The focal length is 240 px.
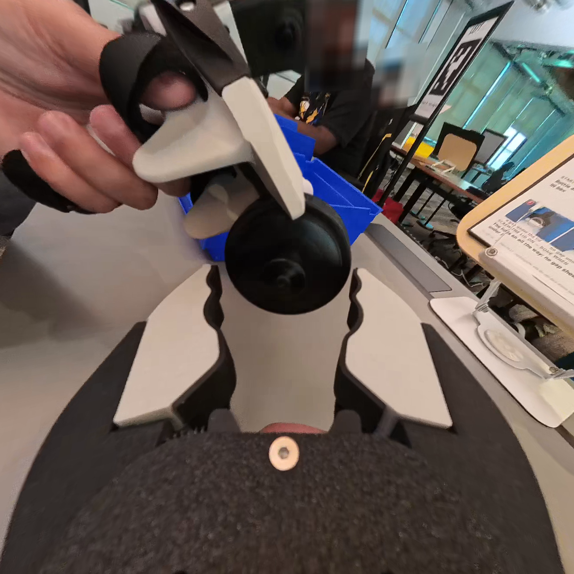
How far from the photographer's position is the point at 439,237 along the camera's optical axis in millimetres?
3074

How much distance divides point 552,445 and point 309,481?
0.439m

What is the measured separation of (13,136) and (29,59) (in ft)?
0.124

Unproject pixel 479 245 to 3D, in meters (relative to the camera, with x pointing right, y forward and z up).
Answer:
(0.285, 0.356, 0.062)

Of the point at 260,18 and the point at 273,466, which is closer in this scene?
the point at 273,466

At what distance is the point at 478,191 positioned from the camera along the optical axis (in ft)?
6.846

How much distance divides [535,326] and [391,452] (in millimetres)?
2242

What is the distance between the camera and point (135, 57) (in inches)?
3.44

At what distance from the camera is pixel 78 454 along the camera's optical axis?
5.2 centimetres

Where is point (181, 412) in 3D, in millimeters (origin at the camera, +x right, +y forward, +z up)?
(-27, 61, -32)

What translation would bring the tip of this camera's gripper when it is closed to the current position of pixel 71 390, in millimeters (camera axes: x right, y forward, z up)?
(-156, 32, -86)

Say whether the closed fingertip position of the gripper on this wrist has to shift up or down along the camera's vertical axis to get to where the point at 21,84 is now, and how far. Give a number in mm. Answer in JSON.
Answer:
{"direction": "up", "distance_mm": 88}

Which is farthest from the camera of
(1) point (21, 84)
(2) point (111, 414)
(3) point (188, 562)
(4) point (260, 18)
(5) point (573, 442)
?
(5) point (573, 442)

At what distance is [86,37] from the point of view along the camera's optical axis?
10.2cm

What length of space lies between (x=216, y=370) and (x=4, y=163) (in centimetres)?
15.6

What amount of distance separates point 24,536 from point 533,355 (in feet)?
2.031

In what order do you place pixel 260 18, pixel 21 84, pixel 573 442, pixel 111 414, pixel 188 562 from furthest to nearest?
pixel 573 442
pixel 260 18
pixel 21 84
pixel 111 414
pixel 188 562

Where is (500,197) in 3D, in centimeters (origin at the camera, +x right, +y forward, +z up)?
(31.8, 35.8, 13.3)

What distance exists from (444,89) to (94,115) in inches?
44.44

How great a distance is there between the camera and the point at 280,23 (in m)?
0.152

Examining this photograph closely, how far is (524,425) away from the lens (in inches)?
11.98

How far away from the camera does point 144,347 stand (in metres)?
0.077

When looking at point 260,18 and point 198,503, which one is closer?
point 198,503

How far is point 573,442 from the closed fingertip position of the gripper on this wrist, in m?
0.459

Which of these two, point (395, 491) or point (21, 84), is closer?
point (395, 491)

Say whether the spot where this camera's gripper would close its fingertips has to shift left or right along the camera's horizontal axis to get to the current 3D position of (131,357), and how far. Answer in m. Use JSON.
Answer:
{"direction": "left", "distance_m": 0.047}

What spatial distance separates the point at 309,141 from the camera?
0.767 m
